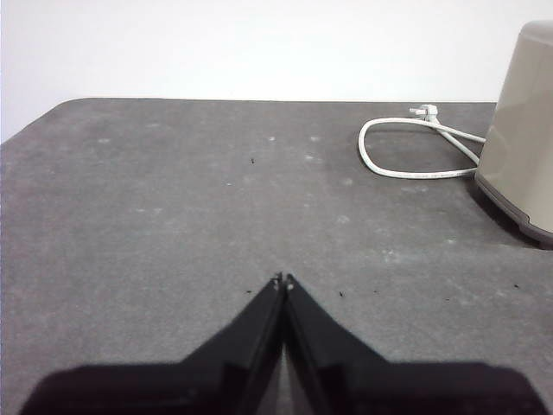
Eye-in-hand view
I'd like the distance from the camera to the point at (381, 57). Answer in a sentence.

From the lens, the point at (381, 57) is about 72.6 cm away.

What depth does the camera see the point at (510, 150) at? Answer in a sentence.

The distance from the camera to the point at (510, 150) is 38.6 cm.

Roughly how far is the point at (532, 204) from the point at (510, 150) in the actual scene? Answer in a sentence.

The distance from the point at (532, 204) to the point at (510, 150) is 6.0 cm.

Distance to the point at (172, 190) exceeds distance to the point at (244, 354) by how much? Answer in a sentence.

The additional distance from the camera to the point at (172, 190), beyond the point at (244, 354), is 36.5 cm.

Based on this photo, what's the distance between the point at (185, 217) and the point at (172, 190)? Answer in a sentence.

The estimated distance from the point at (172, 190) to the point at (185, 217) is 6.1 cm.

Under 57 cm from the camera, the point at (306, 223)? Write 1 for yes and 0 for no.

1

